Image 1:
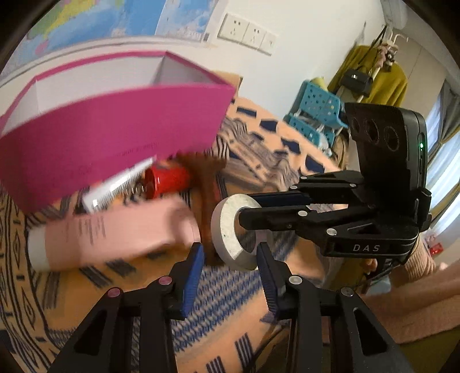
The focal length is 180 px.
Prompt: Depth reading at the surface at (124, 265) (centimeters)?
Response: ~12.5 cm

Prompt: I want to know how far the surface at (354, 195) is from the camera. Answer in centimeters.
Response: ~13.2 cm

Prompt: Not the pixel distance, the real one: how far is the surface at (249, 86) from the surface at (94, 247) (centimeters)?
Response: ~66.4 cm

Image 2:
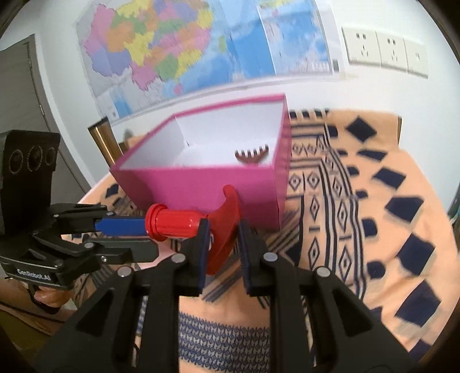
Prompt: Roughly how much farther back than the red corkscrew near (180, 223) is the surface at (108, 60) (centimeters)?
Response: ~31.6 cm

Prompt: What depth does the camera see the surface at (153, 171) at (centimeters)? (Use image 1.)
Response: ~15.8 cm

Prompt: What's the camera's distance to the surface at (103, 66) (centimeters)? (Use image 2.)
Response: ~47.6 cm

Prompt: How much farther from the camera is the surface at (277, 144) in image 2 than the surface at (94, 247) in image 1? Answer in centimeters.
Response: 7.1 cm

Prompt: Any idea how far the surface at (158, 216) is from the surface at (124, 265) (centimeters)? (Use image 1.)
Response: ~5.7 cm

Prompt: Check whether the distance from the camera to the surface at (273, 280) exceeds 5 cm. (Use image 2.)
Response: yes

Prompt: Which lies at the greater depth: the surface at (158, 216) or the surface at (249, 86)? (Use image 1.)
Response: the surface at (249, 86)

